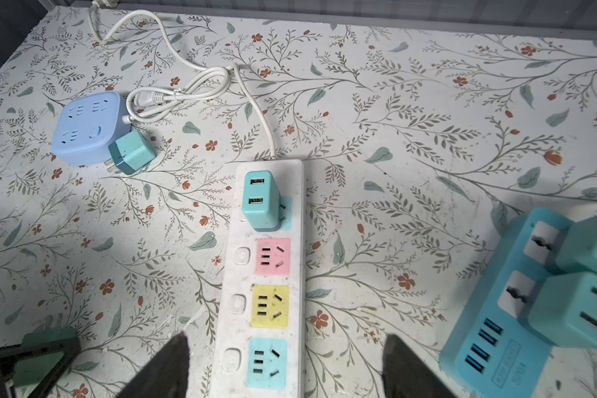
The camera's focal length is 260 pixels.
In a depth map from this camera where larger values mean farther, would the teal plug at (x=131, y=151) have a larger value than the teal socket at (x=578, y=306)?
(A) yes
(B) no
(A) yes
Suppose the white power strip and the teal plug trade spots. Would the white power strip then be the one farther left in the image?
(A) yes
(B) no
(A) yes
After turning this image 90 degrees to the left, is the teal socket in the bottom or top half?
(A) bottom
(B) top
(B) top
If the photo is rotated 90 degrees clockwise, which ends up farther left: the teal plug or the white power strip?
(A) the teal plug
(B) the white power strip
(B) the white power strip
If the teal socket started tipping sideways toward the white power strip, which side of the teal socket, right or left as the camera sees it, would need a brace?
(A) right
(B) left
(B) left
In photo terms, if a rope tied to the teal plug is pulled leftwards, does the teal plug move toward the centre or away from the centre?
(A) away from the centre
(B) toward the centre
(A) away from the centre
